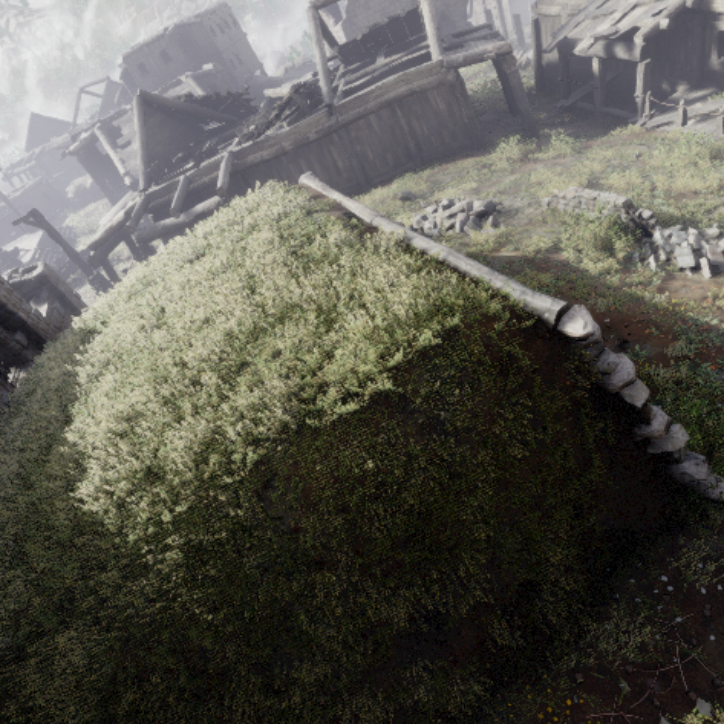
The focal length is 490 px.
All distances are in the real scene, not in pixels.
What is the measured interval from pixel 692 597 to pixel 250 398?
4.85 metres

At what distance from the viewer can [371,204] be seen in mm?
18386

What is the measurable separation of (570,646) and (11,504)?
6.18m

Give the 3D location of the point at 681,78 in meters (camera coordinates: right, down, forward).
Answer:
(11.72, -10.37, 17.13)

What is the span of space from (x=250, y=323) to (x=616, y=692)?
17.2 feet

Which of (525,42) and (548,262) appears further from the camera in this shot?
(525,42)

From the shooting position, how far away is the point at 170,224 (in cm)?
2014

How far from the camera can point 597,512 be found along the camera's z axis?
4906mm

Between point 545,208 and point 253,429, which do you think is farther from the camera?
point 545,208

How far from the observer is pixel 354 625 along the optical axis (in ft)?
14.6

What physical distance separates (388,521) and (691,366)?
18.9ft

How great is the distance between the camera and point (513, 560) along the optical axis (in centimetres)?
465

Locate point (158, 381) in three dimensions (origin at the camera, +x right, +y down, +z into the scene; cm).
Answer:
(-229, 22, 569)

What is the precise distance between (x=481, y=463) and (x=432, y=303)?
62.8 inches

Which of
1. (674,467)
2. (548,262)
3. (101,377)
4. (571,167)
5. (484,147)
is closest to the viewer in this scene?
(674,467)

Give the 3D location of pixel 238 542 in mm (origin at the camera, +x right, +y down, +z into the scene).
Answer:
(-1074, 1577, 4382)

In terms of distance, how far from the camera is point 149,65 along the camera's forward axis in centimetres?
4151

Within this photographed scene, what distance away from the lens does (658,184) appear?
1247 cm

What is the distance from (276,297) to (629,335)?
610 centimetres

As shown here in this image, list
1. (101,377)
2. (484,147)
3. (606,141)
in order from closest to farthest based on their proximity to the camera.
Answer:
(101,377) → (606,141) → (484,147)

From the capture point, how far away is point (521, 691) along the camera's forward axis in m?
4.55

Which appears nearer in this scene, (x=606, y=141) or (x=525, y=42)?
(x=606, y=141)

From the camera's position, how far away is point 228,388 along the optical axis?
5248 millimetres
